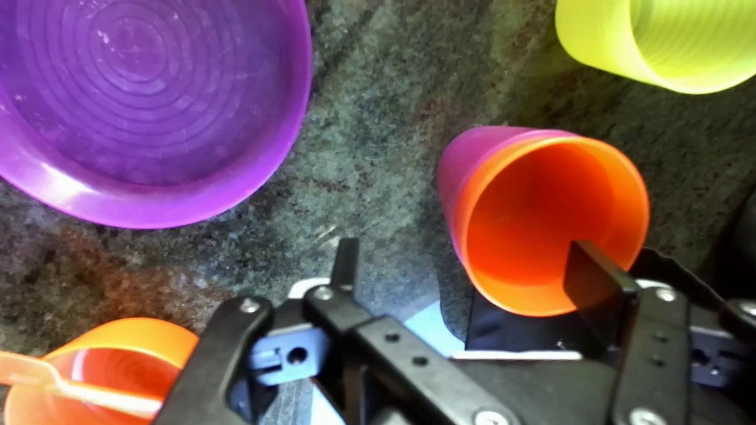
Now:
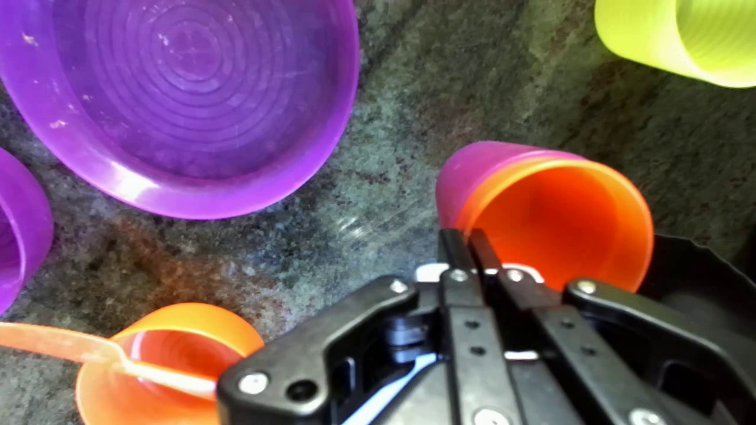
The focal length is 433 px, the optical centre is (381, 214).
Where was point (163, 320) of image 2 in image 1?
[104, 337]
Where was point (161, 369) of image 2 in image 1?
[103, 390]
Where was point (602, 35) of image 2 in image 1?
[562, 41]
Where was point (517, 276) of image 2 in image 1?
moved
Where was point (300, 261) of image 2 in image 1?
[256, 273]
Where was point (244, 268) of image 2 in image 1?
[196, 280]
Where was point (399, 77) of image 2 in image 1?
[357, 81]
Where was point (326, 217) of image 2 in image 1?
[283, 226]
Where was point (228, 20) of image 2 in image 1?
[173, 18]
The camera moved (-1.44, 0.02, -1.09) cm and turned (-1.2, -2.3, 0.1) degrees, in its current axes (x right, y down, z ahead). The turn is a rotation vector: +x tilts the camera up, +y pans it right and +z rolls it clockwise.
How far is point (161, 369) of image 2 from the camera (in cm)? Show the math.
Match in image 1: (103, 390)
Lens distortion: small
With the camera's turn undone = (103, 390) rotated by (1.2, 2.3, -0.1) degrees = (129, 376)
Shift in x = 129 - 161 = -32 px
Pixels from centre = 129 - 381 = -252 px
Depth = (focal length · move right - pixels from centre · move ahead) / shift = (433 · (-1.44) - (-252) · (-1.09)) / (-32) = (-623.52 - 274.68) / (-32) = -898.2 / (-32) = 28.1 cm
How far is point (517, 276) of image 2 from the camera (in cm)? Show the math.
Match in image 1: it moved, so can't triangulate
Estimated depth ≈ 12.8 cm
